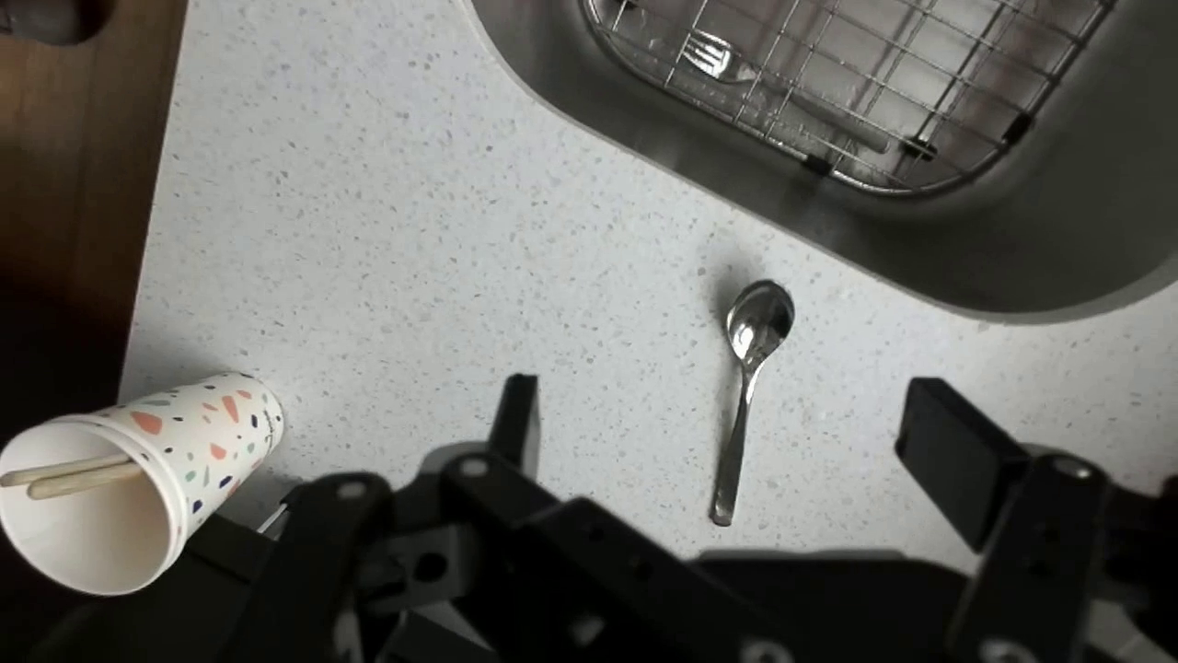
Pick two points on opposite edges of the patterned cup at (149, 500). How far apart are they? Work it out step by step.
Physical size: about 8.2 cm
Endpoints: (124, 404), (167, 568)
Apparent size = sqrt((167 - 124)^2 + (568 - 404)^2) = 170 px
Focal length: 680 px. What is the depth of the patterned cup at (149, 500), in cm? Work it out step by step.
Distance from the camera = focal length * physical size / apparent size = 680 * 8.2 / 170 = 32.8 cm
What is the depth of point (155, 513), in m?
0.342
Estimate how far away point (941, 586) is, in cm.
9.2
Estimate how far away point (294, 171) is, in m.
0.366
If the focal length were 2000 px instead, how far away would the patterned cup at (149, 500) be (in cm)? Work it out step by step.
Distance from the camera = focal length * physical size / apparent size = 2000 * 8.2 / 170 = 96.5 cm
